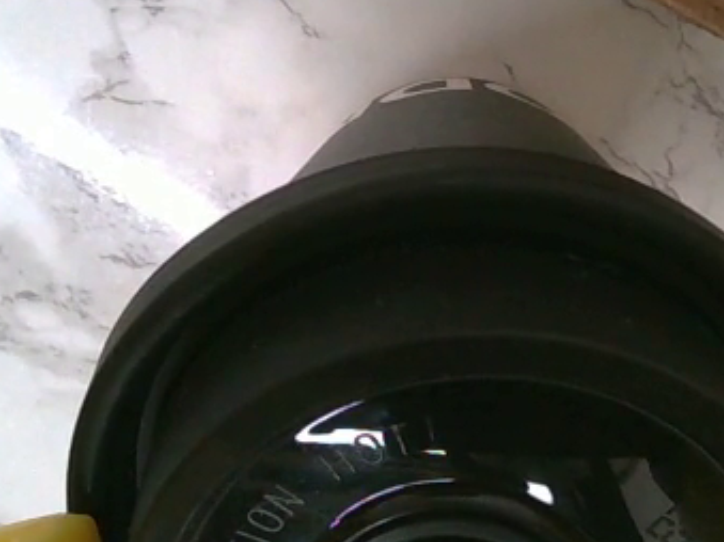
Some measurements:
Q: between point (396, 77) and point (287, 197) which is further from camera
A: point (396, 77)
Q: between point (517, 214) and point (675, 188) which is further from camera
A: point (675, 188)
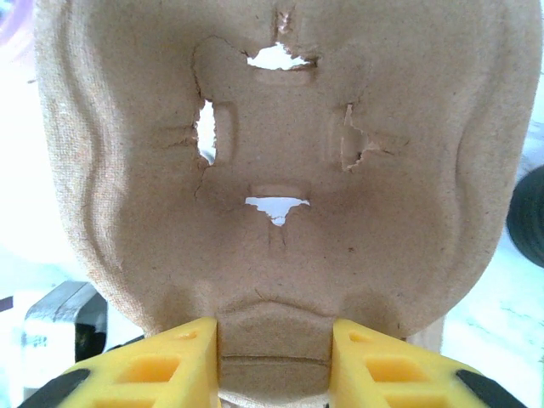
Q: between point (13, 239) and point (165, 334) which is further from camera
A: point (13, 239)
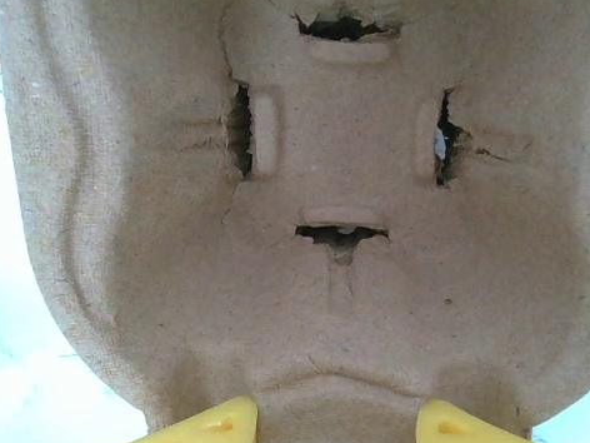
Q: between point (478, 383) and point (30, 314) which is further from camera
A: point (30, 314)
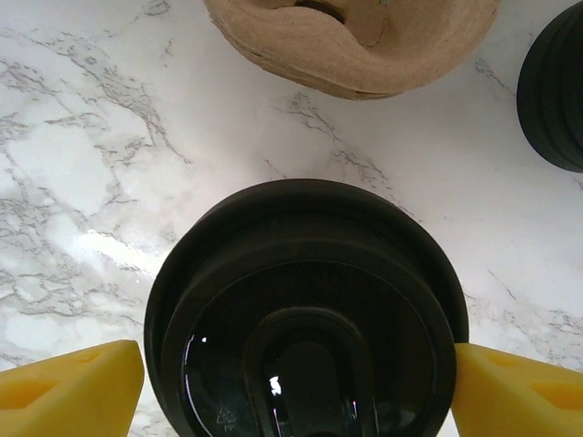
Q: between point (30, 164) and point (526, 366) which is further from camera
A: point (30, 164)
